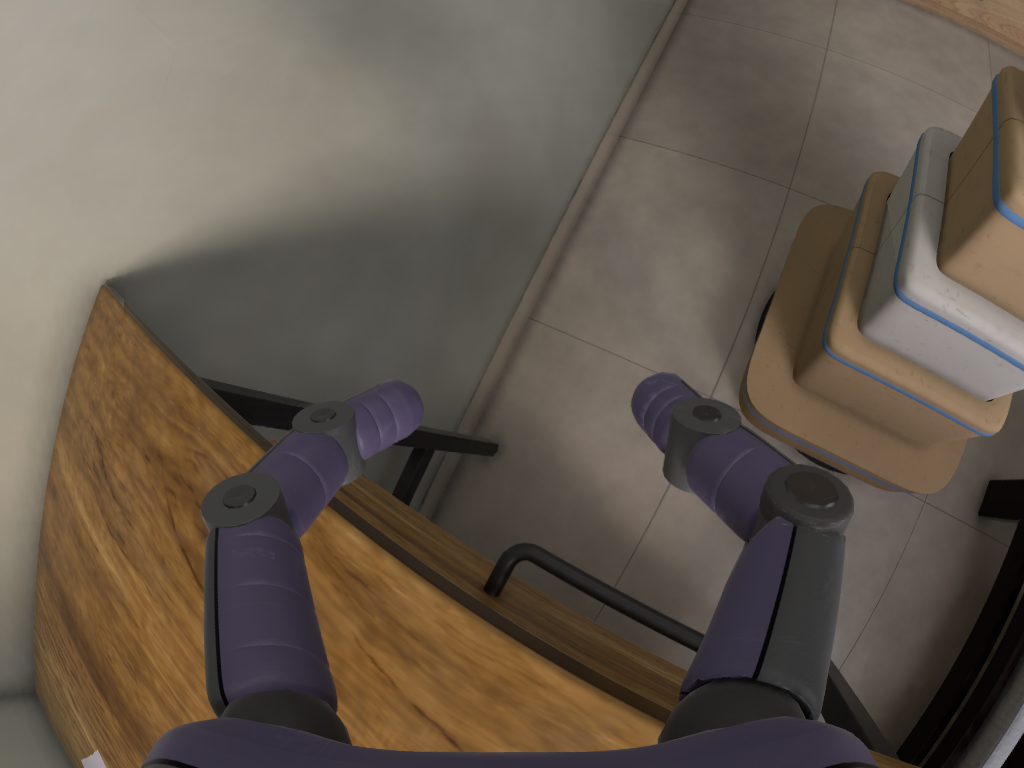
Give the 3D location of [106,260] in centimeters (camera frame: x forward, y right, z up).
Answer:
(37.8, -41.4, 12.6)

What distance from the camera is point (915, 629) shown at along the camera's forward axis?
2.602 feet

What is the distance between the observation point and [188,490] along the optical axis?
0.861 feet

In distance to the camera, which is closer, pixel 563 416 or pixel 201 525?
pixel 201 525

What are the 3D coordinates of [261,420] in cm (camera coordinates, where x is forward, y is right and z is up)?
(55.0, -30.3, -4.4)

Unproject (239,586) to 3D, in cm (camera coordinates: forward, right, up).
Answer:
(6.5, -4.3, -3.2)

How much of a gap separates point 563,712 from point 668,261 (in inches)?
45.57

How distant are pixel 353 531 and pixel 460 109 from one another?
738 millimetres

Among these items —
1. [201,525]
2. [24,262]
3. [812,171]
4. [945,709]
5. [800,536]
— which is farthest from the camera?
[812,171]

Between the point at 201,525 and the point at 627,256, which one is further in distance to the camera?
the point at 627,256

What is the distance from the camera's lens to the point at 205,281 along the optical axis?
499 mm

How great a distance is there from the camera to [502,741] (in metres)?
0.17

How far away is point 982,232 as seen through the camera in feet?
0.96

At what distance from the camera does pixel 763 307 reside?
3.511ft

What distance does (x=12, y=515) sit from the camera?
34.4 centimetres

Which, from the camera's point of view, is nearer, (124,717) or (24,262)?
(124,717)

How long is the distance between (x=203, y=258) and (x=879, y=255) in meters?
0.87

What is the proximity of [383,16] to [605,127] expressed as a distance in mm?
829

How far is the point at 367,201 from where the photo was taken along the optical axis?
66.8 centimetres

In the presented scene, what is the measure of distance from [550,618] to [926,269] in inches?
20.10

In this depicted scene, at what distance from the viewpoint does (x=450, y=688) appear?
0.601ft

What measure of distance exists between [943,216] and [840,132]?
3.073 ft

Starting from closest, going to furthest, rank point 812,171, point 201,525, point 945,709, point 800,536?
point 800,536, point 201,525, point 945,709, point 812,171
